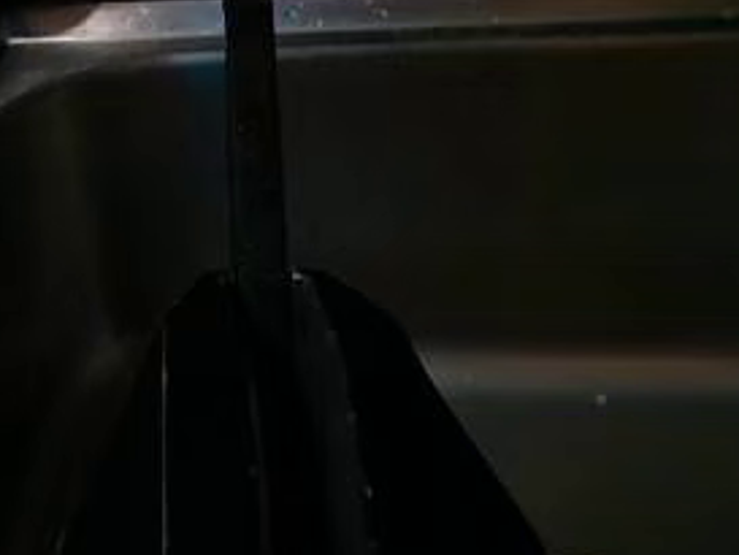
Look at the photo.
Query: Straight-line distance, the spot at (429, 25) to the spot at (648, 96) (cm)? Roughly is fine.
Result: 10 centimetres
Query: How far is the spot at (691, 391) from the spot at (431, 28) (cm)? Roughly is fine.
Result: 22 centimetres
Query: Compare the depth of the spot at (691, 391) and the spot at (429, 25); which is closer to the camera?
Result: the spot at (429, 25)
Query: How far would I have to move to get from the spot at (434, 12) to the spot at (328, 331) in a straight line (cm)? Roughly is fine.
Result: 41 centimetres
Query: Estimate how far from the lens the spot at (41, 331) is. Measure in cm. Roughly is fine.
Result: 49 centimetres
